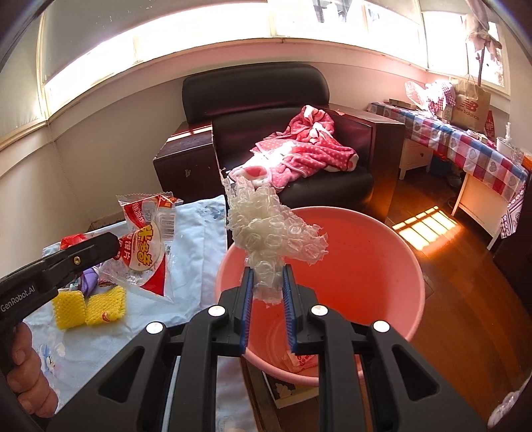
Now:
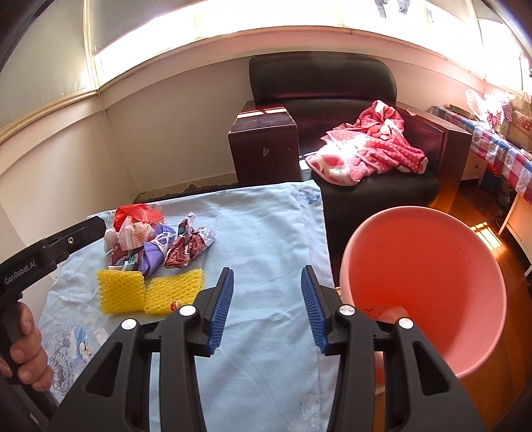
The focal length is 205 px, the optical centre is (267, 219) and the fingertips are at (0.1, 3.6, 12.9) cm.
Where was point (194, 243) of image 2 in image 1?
[119, 263]
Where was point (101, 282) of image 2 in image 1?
[54, 303]
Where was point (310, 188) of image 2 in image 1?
[216, 203]
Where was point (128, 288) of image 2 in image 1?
[72, 305]
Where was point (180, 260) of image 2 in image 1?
[109, 278]
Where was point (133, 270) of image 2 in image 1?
[76, 290]
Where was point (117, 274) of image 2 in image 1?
[65, 295]
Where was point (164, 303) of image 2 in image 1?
[98, 315]
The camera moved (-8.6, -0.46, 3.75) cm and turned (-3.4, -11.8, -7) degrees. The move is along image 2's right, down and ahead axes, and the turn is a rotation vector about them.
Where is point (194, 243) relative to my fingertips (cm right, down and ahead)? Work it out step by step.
Same point in image 1: (119, 263)
Lens distortion: too large to triangulate
Estimated depth ≈ 26.6 cm
Right of the camera ≈ -9.8 cm
Down from the camera ≈ 3.3 cm
From the fingertips = (right, down, depth) - fingertips = (-9.8, 3.3, 26.6) - (0.1, 3.6, 12.9) = (-9.9, -0.3, 13.7) cm
Between the fingers? no
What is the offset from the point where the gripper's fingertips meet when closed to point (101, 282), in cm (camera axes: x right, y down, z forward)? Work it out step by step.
Same point in image 1: (54, 303)
Lens distortion: too large to triangulate
Estimated depth ≈ 19.9 cm
Right of the camera ≈ -22.3 cm
Down from the camera ≈ 8.5 cm
From the fingertips = (right, down, depth) - fingertips = (-22.3, 8.5, 19.9) - (0.1, 3.6, 12.9) = (-22.4, 4.9, 7.0) cm
Between the fingers? no
